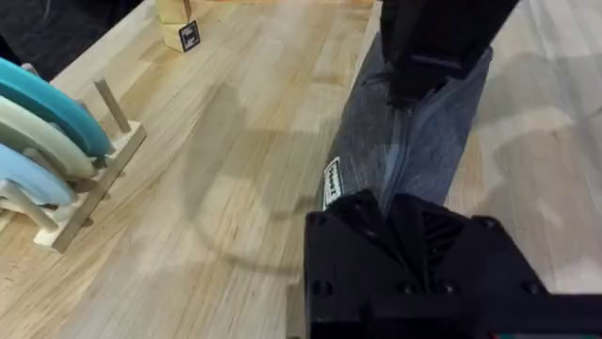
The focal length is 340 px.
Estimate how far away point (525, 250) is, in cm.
26.4
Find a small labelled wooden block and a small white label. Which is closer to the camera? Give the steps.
Small labelled wooden block: pixel (181, 33), depth ≈ 39.3 cm
Small white label: pixel (333, 182), depth ≈ 22.9 cm
Depths: 22.9 < 39.3
Closer: small white label
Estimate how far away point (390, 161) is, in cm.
20.4
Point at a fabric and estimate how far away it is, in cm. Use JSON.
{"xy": [398, 145], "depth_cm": 20.7}
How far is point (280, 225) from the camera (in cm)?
27.0
